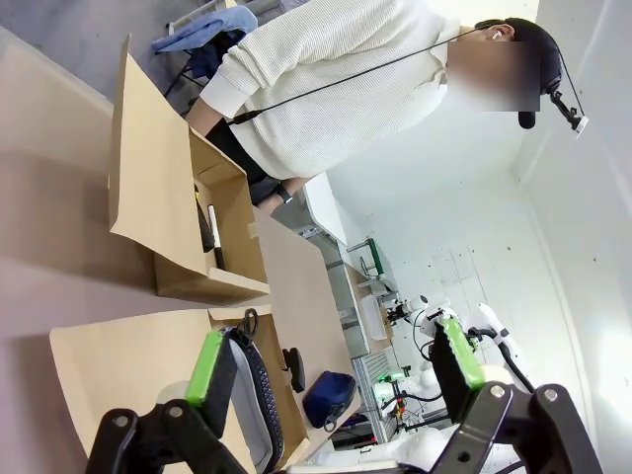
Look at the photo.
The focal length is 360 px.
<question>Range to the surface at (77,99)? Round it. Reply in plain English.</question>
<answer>38 centimeters, roughly.</answer>
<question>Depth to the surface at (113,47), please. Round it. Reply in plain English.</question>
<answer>That's 159 centimeters.</answer>
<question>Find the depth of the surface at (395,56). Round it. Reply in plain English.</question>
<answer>I'd estimate 71 centimeters.</answer>
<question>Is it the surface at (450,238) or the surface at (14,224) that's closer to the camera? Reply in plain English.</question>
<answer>The surface at (14,224), it seems.</answer>
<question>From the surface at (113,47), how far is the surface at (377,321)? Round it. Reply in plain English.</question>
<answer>Roughly 255 centimeters.</answer>
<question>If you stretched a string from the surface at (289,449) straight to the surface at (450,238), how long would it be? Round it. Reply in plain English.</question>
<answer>Somewhere around 337 centimeters.</answer>
